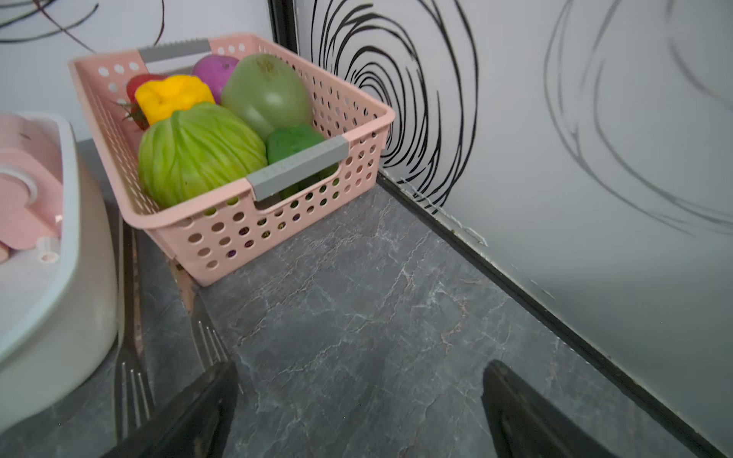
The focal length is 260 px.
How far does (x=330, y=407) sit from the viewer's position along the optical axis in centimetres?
16.0

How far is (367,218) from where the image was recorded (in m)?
0.263

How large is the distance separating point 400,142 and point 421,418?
27.8cm

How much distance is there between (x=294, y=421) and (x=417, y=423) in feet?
0.246

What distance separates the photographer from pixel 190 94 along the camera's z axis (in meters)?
0.242

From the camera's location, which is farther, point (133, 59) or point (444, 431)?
point (133, 59)

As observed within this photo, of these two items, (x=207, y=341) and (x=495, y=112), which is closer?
(x=207, y=341)

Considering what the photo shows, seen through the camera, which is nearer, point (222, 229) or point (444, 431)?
point (444, 431)

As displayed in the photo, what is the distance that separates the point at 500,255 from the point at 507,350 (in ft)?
0.389

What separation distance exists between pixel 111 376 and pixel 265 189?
14.9 centimetres

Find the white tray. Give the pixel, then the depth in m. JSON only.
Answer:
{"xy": [59, 316], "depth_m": 0.124}

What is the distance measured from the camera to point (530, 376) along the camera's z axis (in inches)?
6.95

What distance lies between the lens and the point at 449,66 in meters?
0.244

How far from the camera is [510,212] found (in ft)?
0.826

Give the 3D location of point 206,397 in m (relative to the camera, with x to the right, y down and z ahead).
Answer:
(-0.046, 0.048, 0.077)

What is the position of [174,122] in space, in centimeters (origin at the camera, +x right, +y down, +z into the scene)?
(-14.1, -7.5, 19.6)

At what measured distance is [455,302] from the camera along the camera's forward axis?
0.209 meters

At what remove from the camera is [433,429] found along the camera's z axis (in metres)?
0.156
